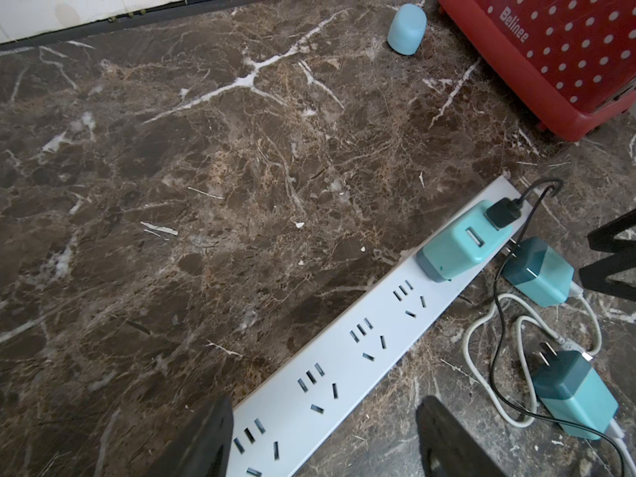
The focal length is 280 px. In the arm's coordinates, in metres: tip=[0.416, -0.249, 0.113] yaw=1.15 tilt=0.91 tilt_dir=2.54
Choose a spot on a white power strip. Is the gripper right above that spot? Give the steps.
White power strip: at (299, 405)
Spot straight below the gripper: (294, 400)
Offset right in the picture ≈ 0.003 m
Offset up in the picture ≈ -0.002 m
Picture right, in the arm's axes = (cos(yaw), sin(yaw)) = (cos(1.15), sin(1.15)) = (0.408, 0.913)
Picture up, in the arm's axes = (-sin(yaw), cos(yaw)) = (-0.913, 0.408)
Move = offset right × picture right + offset up × picture up = 0.003 × (0.408, 0.913) + (-0.002) × (-0.913, 0.408) = (0.003, 0.002) m
Target = tip + move = (0.416, -0.249) + (0.003, 0.002) = (0.419, -0.247) m
Length of the move = √(0.003² + 0.002²) = 0.004 m
Lined up (within 0.02 m)? 0.004 < 0.02, so yes
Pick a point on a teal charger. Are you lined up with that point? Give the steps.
Teal charger: at (469, 239)
Spot straight below the gripper: (294, 400)
Offset right in the picture ≈ 0.095 m
Offset up in the picture ≈ 0.081 m
Picture right, in the arm's axes = (cos(yaw), sin(yaw)) = (cos(1.15), sin(1.15)) = (0.408, 0.913)
Picture up, in the arm's axes = (-sin(yaw), cos(yaw)) = (-0.913, 0.408)
Move = offset right × picture right + offset up × picture up = 0.095 × (0.408, 0.913) + 0.081 × (-0.913, 0.408) = (-0.035, 0.120) m
Target = tip + move = (0.416, -0.249) + (-0.035, 0.120) = (0.381, -0.129) m
Length of the move = √((-0.035)² + 0.120²) = 0.125 m
Lined up (within 0.02 m)? 0.125 ≥ 0.02, so no
